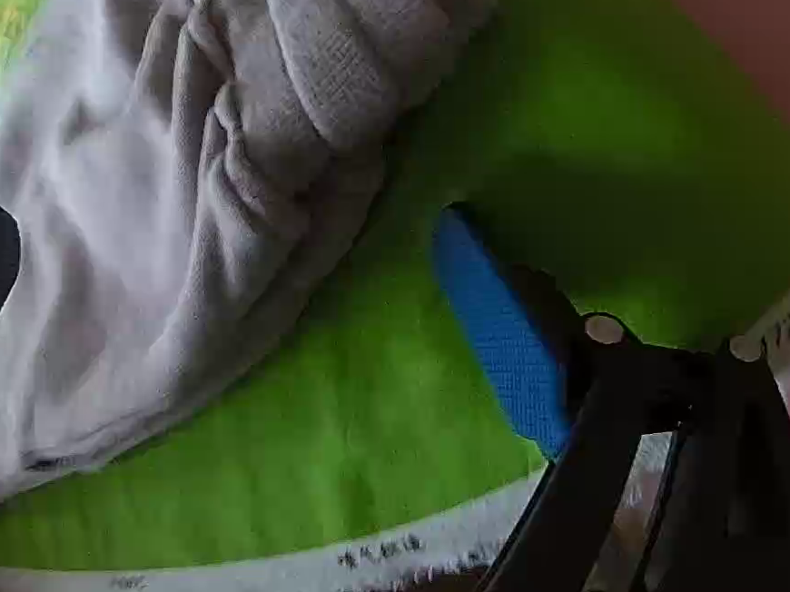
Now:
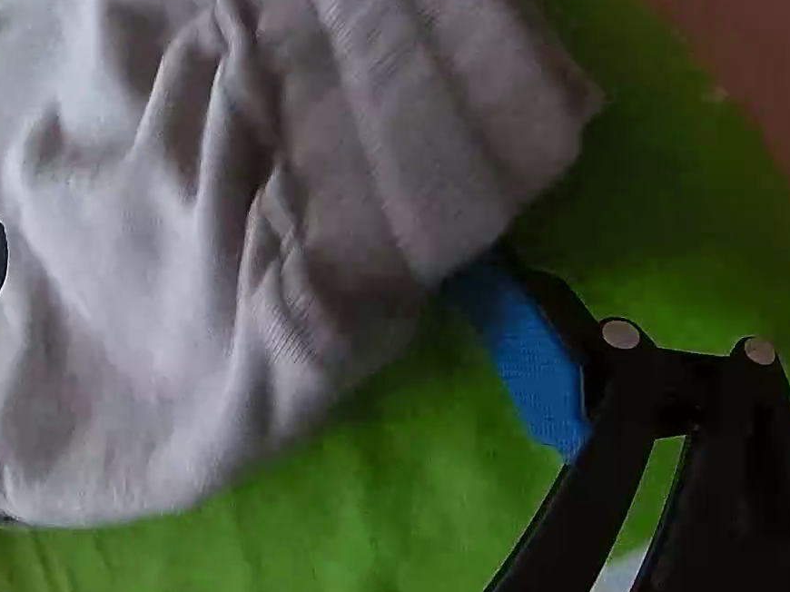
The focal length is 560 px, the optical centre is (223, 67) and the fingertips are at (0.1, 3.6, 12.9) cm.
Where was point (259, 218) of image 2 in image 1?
[213, 120]
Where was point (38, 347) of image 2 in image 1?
[69, 301]
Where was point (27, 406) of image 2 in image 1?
[56, 352]
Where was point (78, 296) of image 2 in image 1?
[99, 243]
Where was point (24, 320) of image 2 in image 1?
[60, 281]
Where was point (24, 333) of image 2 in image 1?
[59, 293]
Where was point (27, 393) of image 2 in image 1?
[57, 341]
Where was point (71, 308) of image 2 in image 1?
[95, 256]
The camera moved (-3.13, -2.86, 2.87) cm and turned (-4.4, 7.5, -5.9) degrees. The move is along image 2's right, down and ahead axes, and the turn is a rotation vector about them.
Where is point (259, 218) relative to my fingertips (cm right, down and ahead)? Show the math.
Match in image 1: (213, 120)
Lens distortion: small
Corrected for the turn = (213, 120) rotated by (4.4, -7.5, 5.9) degrees = (136, 72)
Parallax in y = 72 - 218 = -146 px
Pixels from centre = 72 - 67 = 5 px
Depth = (focal length * move down - pixels from centre * move ahead) / parallax = (560 * (-2.86) - 5 * 2.87) / (-146) = (-1601.6 - 14.35) / (-146) = -1615.95 / (-146) = 11.1 cm
Right of the camera = (x - centre x) * depth / focal length = (259 - 223) * 11.1 / 560 = 0.7 cm
Down from the camera = (y - centre y) * depth / focal length = (218 - 67) * 11.1 / 560 = 3.0 cm
Offset = (right, down, depth) - fingertips = (0.7, 3.0, 11.1) - (0.1, 3.6, 12.9) = (0.6, -0.6, -1.8) cm
Between the fingers? maybe
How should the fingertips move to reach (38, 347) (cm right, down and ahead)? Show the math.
Match in image 1: (69, 301)
Lens distortion: too large to triangulate
Depth by eye ≈ 16.3 cm
Right of the camera ≈ -6.2 cm
Down from the camera ≈ 9.3 cm
Offset = (right, down, depth) - fingertips = (-6.2, 9.3, 16.3) - (0.1, 3.6, 12.9) = (-6.3, 5.7, 3.4) cm
Between the fingers? no
